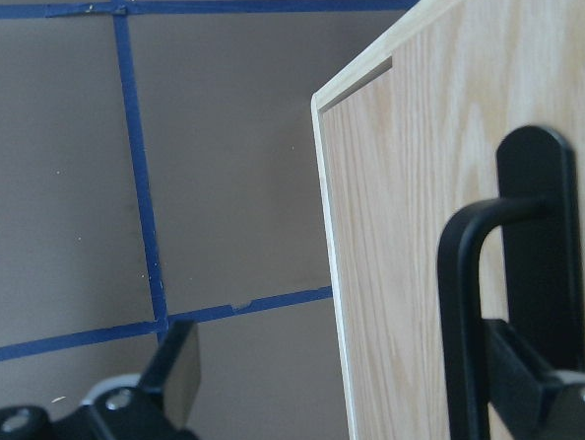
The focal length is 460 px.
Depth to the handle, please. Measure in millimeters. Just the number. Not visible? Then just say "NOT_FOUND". 138
